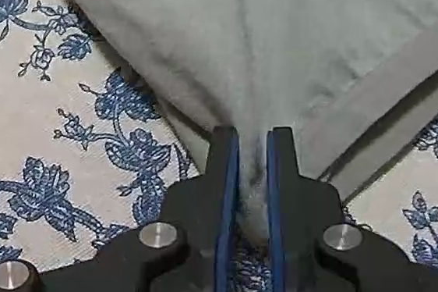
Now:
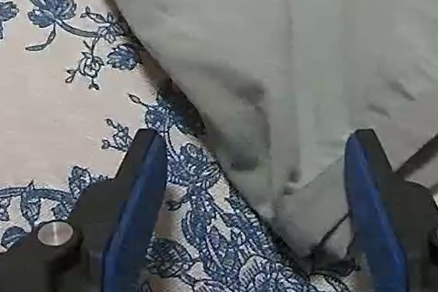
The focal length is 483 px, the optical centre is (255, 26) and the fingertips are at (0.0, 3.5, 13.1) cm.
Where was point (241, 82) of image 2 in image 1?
[191, 65]
